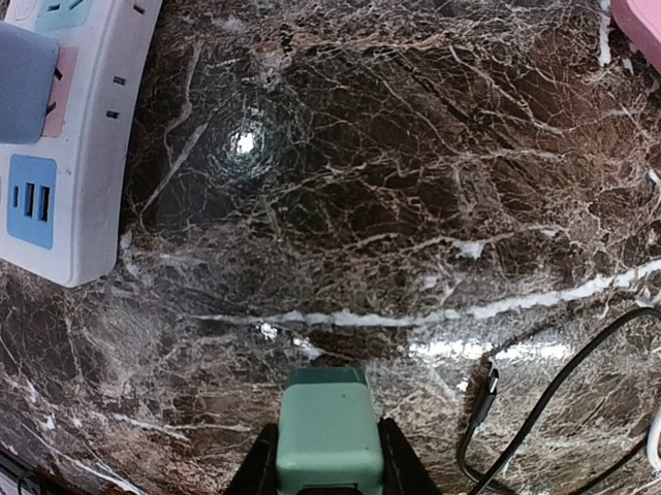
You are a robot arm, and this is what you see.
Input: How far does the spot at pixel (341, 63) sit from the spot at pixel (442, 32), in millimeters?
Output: 39 millimeters
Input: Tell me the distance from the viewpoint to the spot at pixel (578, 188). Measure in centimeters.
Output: 10.9 centimeters
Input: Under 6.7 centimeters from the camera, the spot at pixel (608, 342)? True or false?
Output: false
